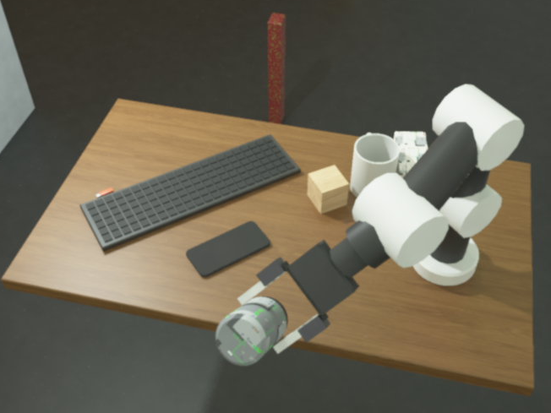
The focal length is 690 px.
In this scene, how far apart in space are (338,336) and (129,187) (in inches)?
20.94

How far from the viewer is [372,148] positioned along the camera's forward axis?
1.396m

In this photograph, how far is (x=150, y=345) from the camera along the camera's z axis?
7.386 feet

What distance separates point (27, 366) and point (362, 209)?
162.0 cm

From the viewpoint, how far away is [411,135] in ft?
4.658

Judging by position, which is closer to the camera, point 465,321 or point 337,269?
point 337,269

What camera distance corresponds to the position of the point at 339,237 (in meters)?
1.326

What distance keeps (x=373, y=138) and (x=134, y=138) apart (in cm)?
52.9

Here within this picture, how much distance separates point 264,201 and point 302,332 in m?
0.429

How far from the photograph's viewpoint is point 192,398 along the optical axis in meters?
2.123

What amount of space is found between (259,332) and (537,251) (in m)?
1.827

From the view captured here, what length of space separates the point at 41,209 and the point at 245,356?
1.897 m

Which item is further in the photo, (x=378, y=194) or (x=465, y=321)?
(x=465, y=321)

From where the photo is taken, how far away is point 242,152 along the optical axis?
147.3 cm

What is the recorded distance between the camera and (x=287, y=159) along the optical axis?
1.454 m

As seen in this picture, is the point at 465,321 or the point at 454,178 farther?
the point at 465,321

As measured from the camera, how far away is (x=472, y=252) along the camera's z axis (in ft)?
4.114

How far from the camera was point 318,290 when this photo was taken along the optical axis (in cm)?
99.6

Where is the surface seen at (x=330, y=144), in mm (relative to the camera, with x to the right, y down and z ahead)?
(122, -135, 1511)

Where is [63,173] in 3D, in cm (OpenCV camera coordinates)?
(-85.7, -13.4, 280.7)

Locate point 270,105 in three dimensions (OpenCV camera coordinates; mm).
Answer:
(-23, -430, 2948)
